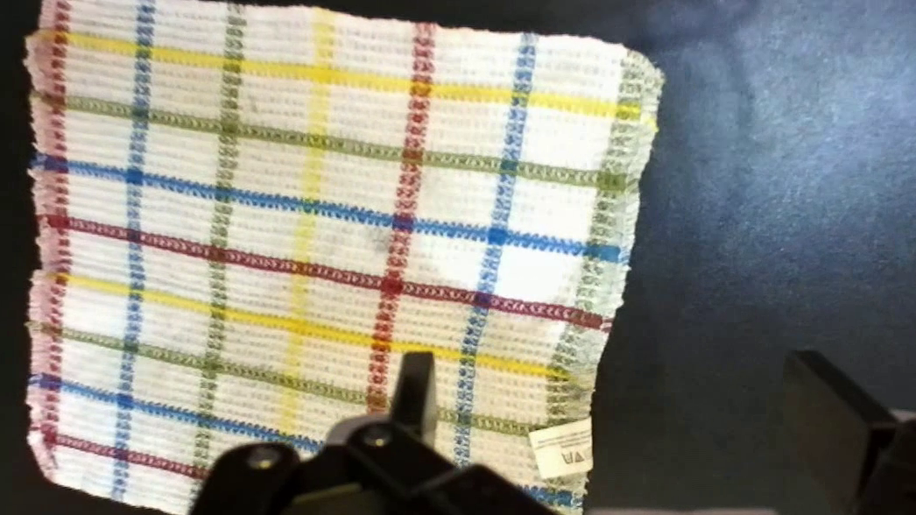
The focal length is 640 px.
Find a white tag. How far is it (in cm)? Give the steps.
Position in the image: (564, 447)
Opposite edges: (533, 458), (591, 444)
Size in the image = √((591 - 533)² + (458 - 444)²) = 60 px
Actual size ≈ 2.7 cm
Distance = focal length · actual size / size in the image = 640 · 2.7 / 60 = 28.8 cm
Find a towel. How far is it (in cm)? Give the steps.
Position in the image: (279, 227)
Opposite edges: (39, 257), (628, 258)
Size in the image = √((628 - 39)² + (258 - 257)²) = 589 px
Actual size ≈ 28.5 cm
Distance = focal length · actual size / size in the image = 640 · 28.5 / 589 = 31.0 cm
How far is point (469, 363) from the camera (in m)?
0.292
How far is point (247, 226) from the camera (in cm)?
29.9
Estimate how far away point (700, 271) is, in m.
0.271
